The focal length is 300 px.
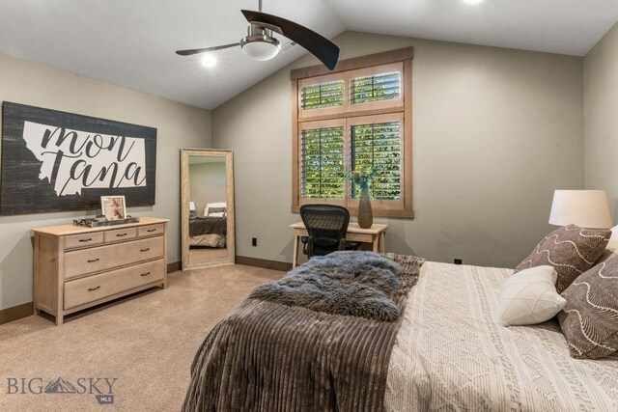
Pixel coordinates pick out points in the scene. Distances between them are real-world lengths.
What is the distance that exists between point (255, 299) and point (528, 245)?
3037 millimetres

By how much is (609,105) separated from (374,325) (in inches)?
107

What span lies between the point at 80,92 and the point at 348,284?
3.48m

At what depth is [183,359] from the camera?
7.12 feet

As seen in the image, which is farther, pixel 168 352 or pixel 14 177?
pixel 14 177

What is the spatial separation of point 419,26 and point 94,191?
157 inches

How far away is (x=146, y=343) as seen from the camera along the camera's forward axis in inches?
93.7

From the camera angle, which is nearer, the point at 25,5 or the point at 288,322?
the point at 288,322

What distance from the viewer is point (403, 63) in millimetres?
3605

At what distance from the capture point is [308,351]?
1.12m

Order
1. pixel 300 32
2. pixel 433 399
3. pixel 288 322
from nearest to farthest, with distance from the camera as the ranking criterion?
pixel 433 399 → pixel 288 322 → pixel 300 32

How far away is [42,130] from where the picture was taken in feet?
9.46

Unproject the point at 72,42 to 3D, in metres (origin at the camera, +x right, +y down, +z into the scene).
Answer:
(-2.18, -1.51, 2.78)

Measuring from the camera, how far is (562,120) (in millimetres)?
2939

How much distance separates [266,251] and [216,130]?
2.13 meters

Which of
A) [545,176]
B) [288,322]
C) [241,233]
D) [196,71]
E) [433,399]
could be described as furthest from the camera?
[241,233]

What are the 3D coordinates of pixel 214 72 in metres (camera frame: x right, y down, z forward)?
(-1.22, -1.73, 3.91)

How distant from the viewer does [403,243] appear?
12.1 feet

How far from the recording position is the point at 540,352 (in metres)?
1.07

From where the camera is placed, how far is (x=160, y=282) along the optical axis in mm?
3604

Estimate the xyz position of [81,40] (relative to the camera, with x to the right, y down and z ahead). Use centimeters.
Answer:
(-211, -154, 279)

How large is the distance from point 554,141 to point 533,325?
2529mm

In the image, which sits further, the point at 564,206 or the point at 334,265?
the point at 564,206
